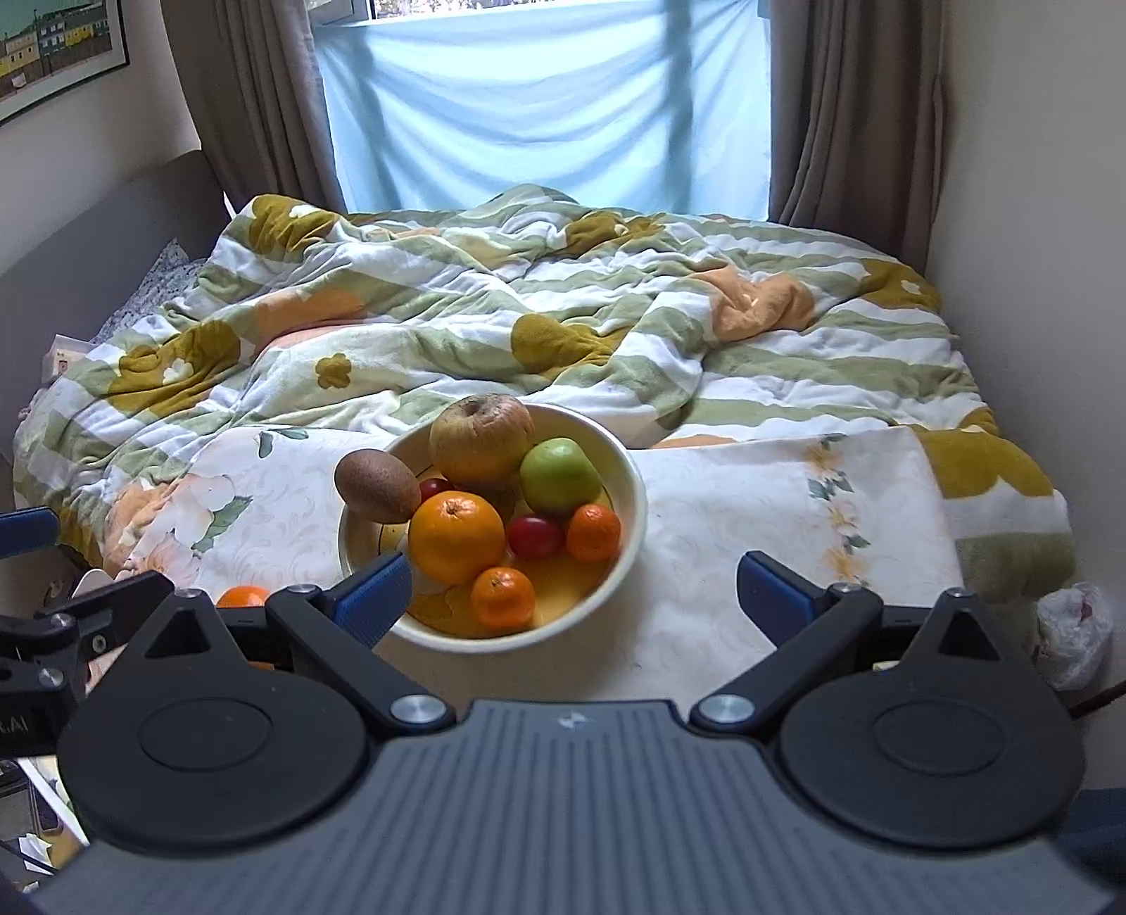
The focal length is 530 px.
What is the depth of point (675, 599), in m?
0.297
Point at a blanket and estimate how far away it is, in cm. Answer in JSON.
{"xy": [314, 319], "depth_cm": 87.5}
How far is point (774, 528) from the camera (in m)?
0.326
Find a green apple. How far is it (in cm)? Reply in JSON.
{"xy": [561, 481], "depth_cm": 31.1}
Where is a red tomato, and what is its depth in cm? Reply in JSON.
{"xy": [533, 535], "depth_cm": 30.4}
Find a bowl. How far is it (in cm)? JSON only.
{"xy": [623, 484], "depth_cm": 33.2}
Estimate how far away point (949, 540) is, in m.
0.281
